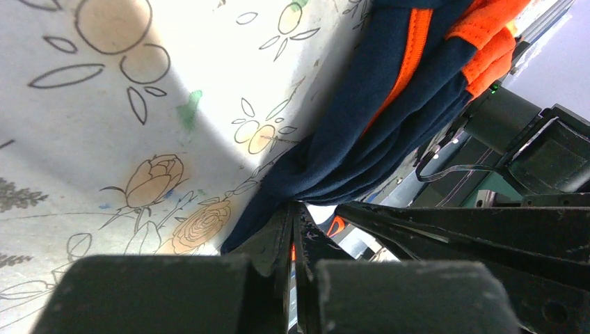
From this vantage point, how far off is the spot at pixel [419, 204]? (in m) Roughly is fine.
0.75
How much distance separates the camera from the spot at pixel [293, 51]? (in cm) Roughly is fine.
9
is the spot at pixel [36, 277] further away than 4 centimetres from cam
yes
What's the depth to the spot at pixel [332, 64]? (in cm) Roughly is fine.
11
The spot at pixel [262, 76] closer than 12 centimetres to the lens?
yes
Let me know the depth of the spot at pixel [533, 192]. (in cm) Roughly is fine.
31
